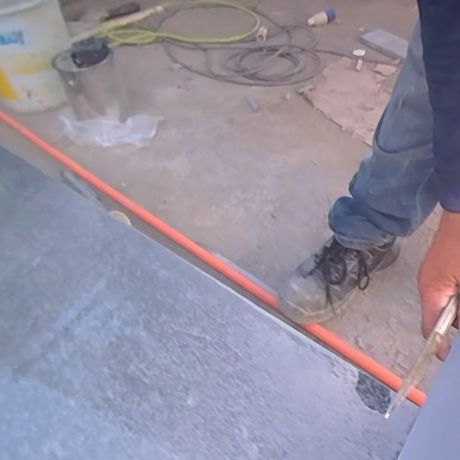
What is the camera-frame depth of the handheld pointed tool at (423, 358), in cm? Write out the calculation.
Opposite edges: (457, 294), (388, 418)
Physical size across the line of sight ≈ 13.3 cm
Apparent size = √((457 − 388)² + (418 − 294)²) = 142 px
Focal length ≈ 410 px
Depth = focal length × physical size ÷ apparent size = 410 × 13.3 ÷ 142 = 38.4 cm
